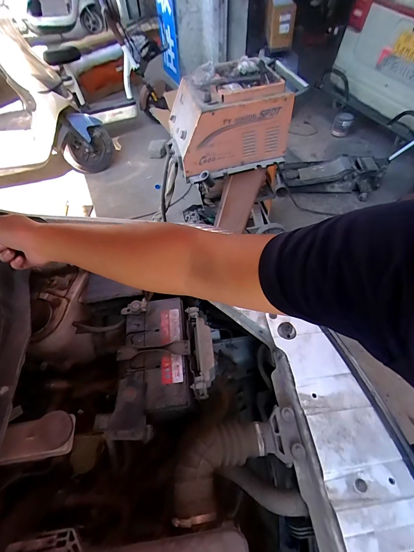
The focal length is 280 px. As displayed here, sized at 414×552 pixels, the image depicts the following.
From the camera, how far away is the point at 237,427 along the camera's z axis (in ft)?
1.766

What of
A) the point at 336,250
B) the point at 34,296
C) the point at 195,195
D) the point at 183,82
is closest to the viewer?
the point at 336,250

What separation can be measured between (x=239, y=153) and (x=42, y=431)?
1176mm

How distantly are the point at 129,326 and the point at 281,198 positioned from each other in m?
1.638

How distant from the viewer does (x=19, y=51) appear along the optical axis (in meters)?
1.766

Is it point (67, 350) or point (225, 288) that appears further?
point (67, 350)

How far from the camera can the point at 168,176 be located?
4.530 feet

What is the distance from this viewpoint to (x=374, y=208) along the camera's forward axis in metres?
0.235

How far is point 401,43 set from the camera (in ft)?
6.447

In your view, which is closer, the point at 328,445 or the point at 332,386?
the point at 328,445

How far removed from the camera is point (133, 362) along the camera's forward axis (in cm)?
56.0

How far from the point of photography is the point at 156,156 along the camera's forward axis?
2665mm

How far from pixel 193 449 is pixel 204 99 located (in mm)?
1201

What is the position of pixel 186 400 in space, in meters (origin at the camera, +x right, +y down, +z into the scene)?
(-0.038, 0.229, 0.513)

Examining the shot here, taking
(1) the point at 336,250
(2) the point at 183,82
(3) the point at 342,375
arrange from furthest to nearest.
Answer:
(2) the point at 183,82
(3) the point at 342,375
(1) the point at 336,250

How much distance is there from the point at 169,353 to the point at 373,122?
252.7 centimetres

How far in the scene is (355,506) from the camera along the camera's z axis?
0.421 metres

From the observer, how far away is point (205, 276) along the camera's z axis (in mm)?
324

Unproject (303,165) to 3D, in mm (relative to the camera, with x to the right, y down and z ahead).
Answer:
(719, -829, 2086)

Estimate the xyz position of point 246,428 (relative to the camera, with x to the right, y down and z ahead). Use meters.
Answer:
(0.075, 0.293, 0.537)

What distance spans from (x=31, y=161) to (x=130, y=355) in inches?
92.59

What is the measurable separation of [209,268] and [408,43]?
2691 millimetres
